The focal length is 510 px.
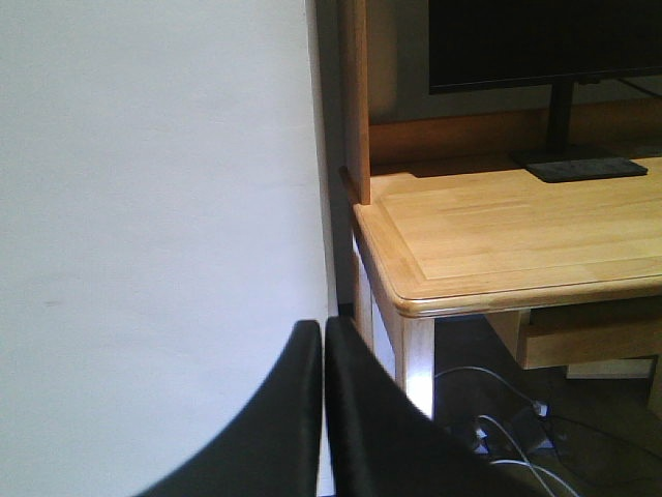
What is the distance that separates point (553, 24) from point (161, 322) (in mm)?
792

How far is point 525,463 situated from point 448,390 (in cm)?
27.6

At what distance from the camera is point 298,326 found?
11.1cm

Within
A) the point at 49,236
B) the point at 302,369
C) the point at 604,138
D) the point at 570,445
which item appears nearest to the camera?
the point at 302,369

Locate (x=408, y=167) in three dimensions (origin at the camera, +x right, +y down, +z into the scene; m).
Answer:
(0.168, -0.113, 0.984)

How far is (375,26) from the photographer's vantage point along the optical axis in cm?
97.9

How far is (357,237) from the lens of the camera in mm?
793

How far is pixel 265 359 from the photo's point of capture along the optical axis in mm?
900

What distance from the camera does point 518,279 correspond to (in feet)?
1.856

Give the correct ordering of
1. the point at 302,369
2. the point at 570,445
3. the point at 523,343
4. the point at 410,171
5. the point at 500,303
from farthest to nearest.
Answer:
the point at 570,445
the point at 410,171
the point at 523,343
the point at 500,303
the point at 302,369

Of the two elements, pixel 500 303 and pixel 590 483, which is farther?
pixel 590 483

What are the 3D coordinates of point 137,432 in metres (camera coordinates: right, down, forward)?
(-0.331, 0.373, 0.936)

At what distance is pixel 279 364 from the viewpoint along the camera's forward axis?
0.096 metres

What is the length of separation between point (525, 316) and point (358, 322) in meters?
0.418

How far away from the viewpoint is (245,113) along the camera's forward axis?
0.736 metres

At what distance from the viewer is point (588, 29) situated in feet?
2.718

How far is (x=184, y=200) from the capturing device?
0.778m

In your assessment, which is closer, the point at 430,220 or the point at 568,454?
the point at 430,220

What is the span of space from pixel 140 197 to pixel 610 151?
84.4cm

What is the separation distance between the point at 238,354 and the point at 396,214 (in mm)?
372

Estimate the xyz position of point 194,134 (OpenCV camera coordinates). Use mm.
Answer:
(-181, -132, 741)

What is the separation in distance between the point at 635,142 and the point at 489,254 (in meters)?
0.599

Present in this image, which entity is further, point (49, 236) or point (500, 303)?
point (49, 236)
